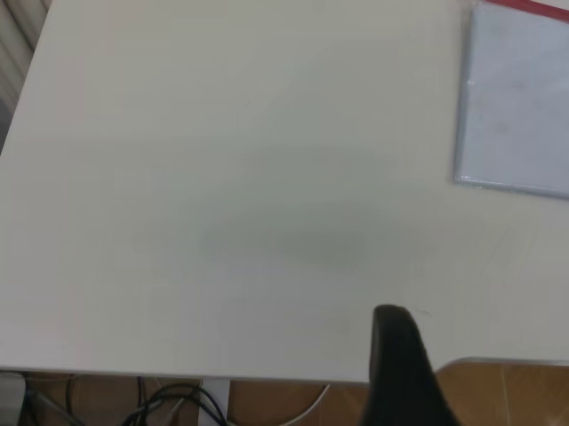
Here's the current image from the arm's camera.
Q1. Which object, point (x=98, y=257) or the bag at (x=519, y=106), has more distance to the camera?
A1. The bag at (x=519, y=106), by depth.

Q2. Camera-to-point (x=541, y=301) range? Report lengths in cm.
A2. It's 47.8 centimetres away.

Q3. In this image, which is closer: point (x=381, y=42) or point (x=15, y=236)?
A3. Point (x=15, y=236) is nearer the lens.

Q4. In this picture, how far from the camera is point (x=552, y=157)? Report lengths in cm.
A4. It's about 53.5 centimetres away.

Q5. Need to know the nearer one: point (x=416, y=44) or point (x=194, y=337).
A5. Point (x=194, y=337) is closer.

